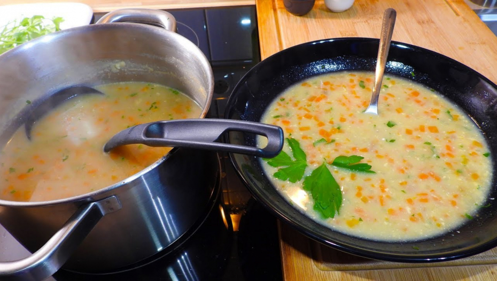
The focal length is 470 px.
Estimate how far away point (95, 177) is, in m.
0.454
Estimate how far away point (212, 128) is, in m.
0.366
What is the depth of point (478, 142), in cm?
48.3
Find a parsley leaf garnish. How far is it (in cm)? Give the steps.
Pixel: (324, 191)
Opposite edges: (316, 168), (333, 217)
Span in the image = sqrt((333 - 316)^2 + (217 - 168)^2) = 52 px
Actual span ≈ 4.7 cm
Distance = focal length * actual span / span in the image = 470 * 4.7 / 52 = 42.5 cm
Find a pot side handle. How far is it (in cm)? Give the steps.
Pixel: (141, 17)
Opposite edges: (103, 15), (175, 20)
Span in the image = sqrt((175 - 103)^2 + (20 - 15)^2) = 72 px
Actual span ≈ 8.3 cm
Distance = focal length * actual span / span in the image = 470 * 8.3 / 72 = 54.2 cm
